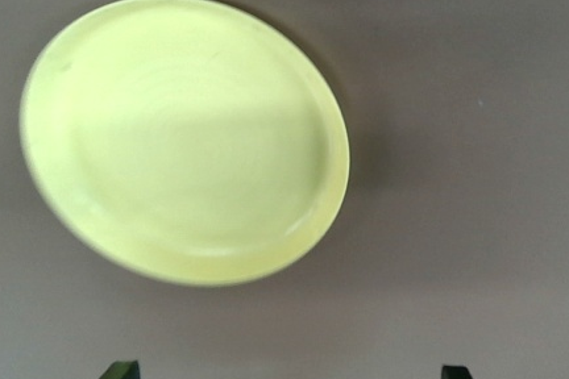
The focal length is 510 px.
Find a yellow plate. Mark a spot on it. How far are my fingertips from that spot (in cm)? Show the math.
Where the fingertips would meet: pixel (295, 375), depth ≈ 16.4 cm
Yellow plate: pixel (186, 142), depth ≈ 30.5 cm
Ahead = object depth - fingertip depth = 30.5 - 16.4 = 14.1 cm
Right of the fingertips ≈ -7.4 cm
Down from the fingertips ≈ -8.8 cm
Total distance = sqrt(ahead^2 + right^2 + down^2) = sqrt(14.1^2 + (-7.4)^2 + (-8.8)^2) = 18.2 cm
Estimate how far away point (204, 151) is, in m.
0.308
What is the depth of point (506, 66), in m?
0.283
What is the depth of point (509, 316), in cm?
37.7
